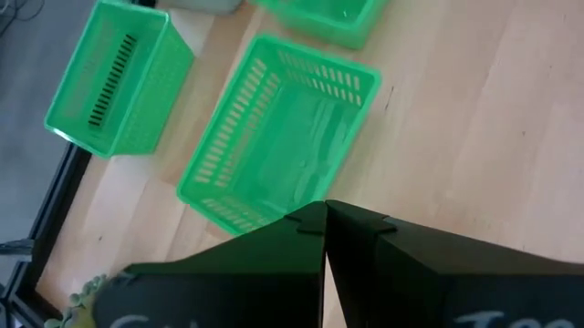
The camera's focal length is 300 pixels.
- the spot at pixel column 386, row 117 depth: 0.257 metres
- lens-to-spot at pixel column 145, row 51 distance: 0.358 metres
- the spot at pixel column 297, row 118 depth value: 0.282 metres
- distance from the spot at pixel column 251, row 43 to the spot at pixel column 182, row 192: 0.136 metres
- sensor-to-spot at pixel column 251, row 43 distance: 0.244 metres
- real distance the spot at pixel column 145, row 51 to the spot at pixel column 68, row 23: 1.495 metres
